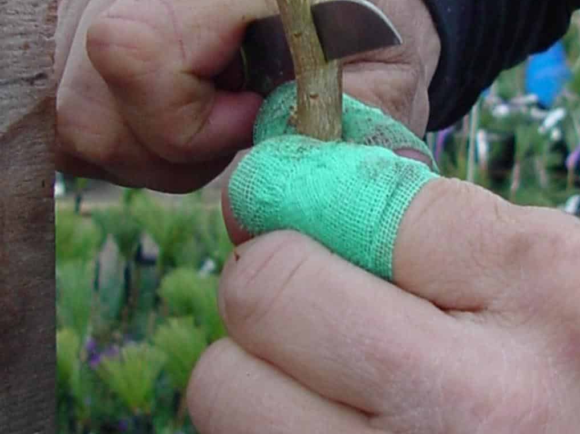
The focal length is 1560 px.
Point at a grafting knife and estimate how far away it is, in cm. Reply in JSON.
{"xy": [331, 32], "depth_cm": 38.0}
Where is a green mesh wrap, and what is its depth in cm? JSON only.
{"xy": [331, 182], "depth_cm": 35.8}
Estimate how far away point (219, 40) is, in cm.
41.8
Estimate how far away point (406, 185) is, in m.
0.351
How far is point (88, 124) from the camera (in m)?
0.447
